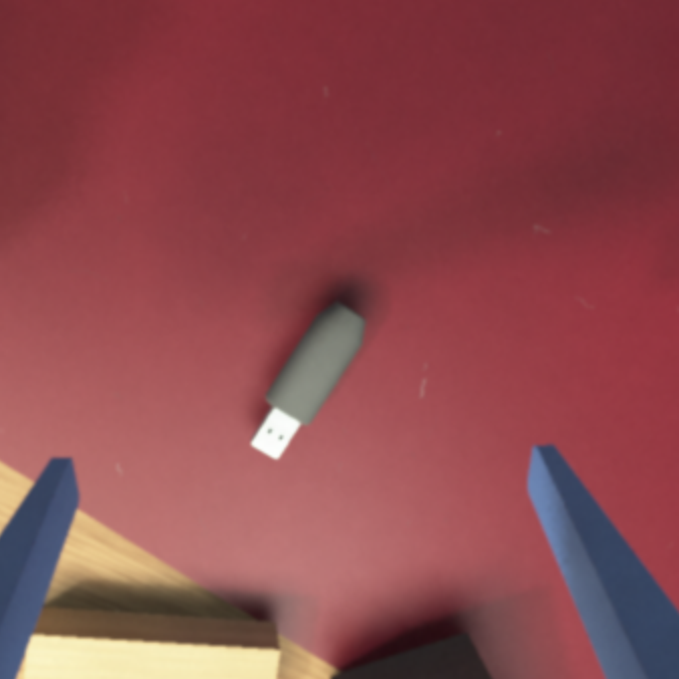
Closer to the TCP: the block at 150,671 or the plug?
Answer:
It's the plug that's closer.
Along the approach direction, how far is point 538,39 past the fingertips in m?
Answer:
Estimated 0.085 metres.
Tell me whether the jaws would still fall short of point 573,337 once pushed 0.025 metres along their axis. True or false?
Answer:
true
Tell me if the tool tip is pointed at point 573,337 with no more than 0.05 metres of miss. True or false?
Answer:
false
